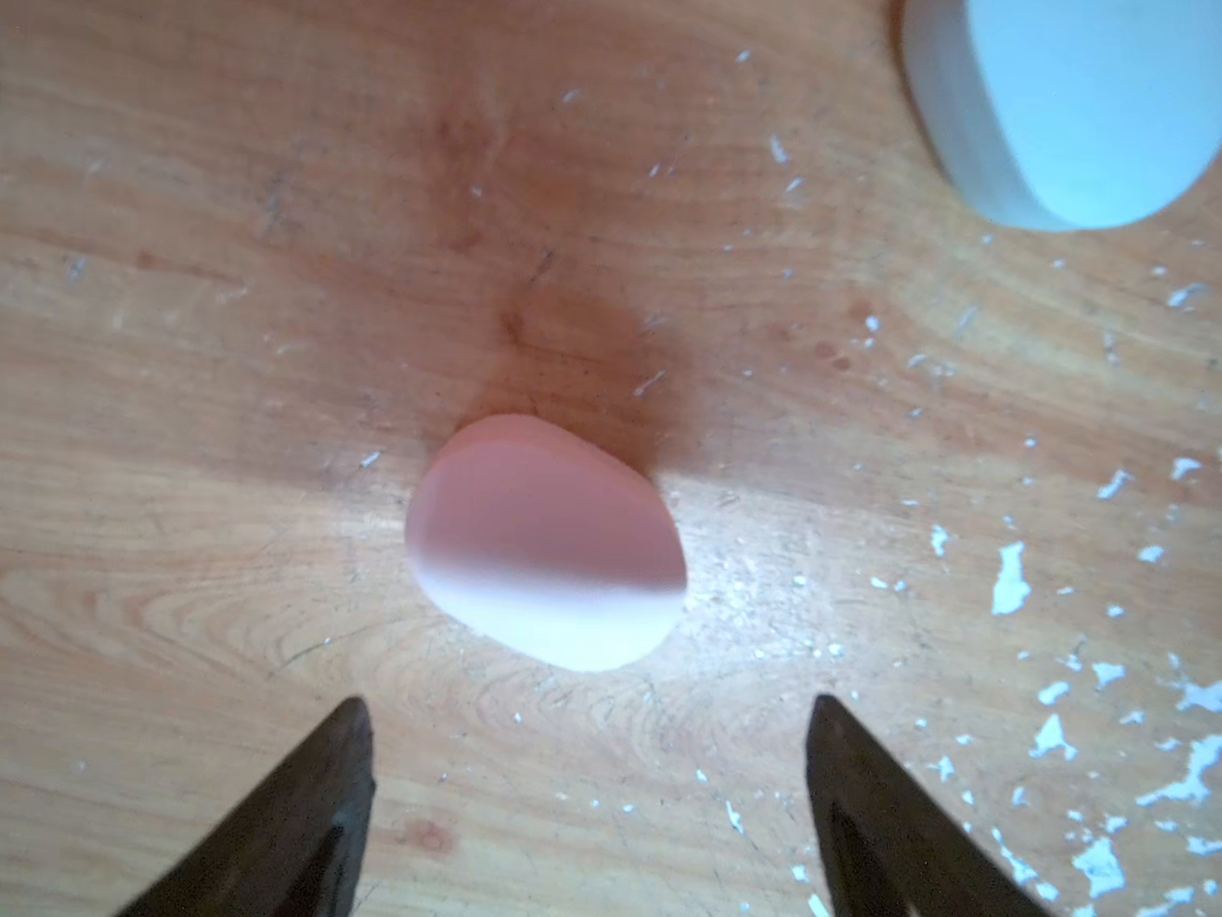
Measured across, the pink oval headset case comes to 60 millimetres.
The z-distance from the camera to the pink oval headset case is 108 millimetres.
